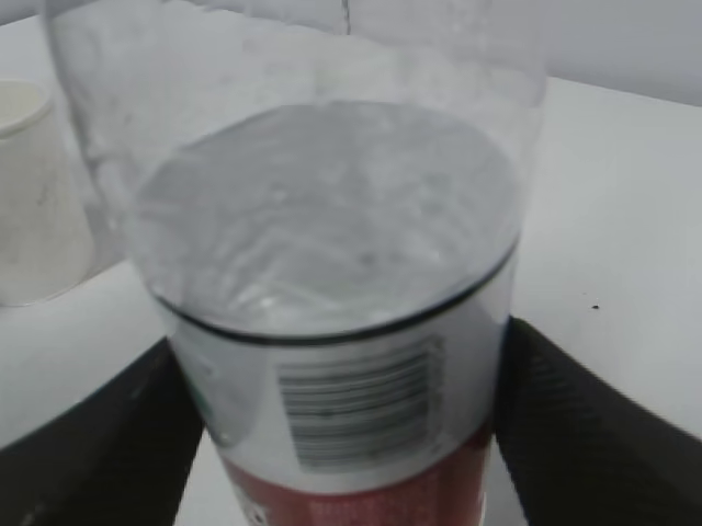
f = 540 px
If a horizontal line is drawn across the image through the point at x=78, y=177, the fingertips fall below it.
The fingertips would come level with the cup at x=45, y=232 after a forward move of 11.7 cm.
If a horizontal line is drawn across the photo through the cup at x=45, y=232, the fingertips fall below it.
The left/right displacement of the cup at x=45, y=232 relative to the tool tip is 12.8 cm to the left.
